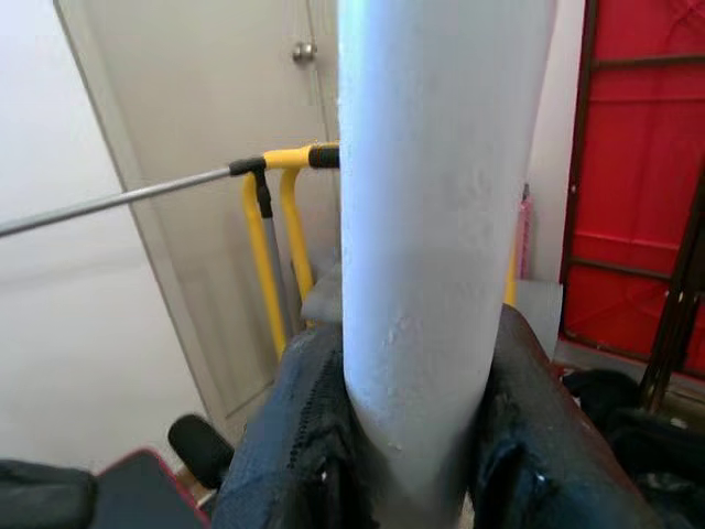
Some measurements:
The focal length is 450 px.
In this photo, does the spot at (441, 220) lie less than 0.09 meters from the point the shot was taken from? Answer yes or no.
Yes.
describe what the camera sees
A white cylinder stands between two dark gripper fingers, with a pale door, a yellow frame with a metal bar, and a red panel with a dark frame behind it.
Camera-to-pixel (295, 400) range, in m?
0.063 meters, roughly.
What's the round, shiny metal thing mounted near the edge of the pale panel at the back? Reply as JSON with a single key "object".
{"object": "door knob"}
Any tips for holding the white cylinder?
Close the fingers evenly on both sides and keep it upright, checking that it doesn't slip before moving it.
